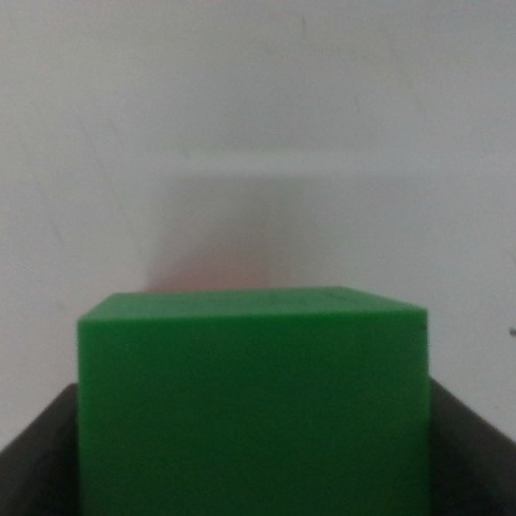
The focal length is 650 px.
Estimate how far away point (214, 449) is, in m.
0.094
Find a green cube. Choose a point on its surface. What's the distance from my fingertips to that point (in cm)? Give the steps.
Where the fingertips would meet: at (253, 417), depth ≈ 11.9 cm
Green cube: at (257, 387), depth ≈ 9.5 cm
Ahead = object depth - fingertip depth = 9.5 - 11.9 = -2.4 cm
Right of the fingertips ≈ 0.0 cm
Down from the fingertips ≈ -1.0 cm
Straight-line distance = √(ahead² + right² + down²) = √((-2.4)² + 0.0² + (-1.0)²) = 2.6 cm
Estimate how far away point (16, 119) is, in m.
0.247
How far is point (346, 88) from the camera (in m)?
0.259
